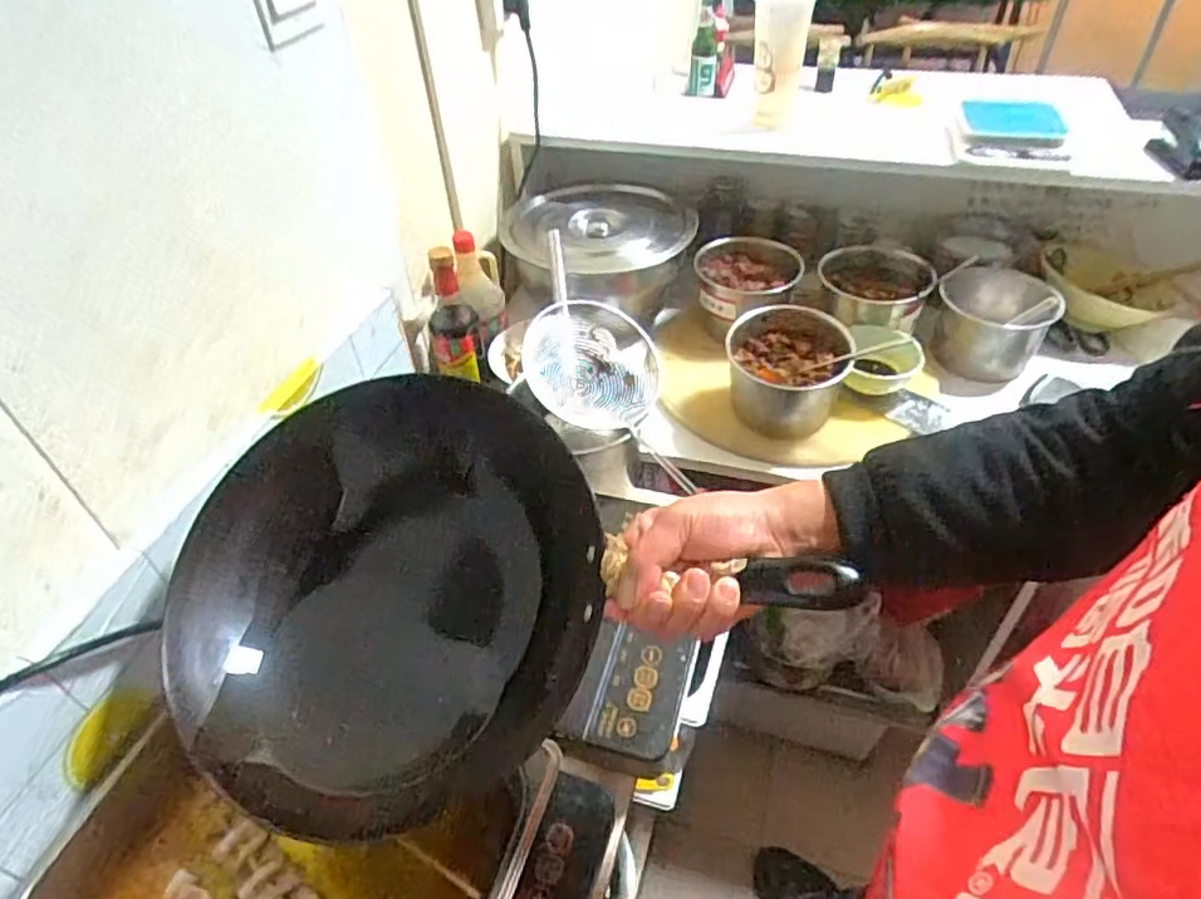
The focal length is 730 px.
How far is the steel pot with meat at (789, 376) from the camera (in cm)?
96.1
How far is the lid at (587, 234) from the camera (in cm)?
113.2
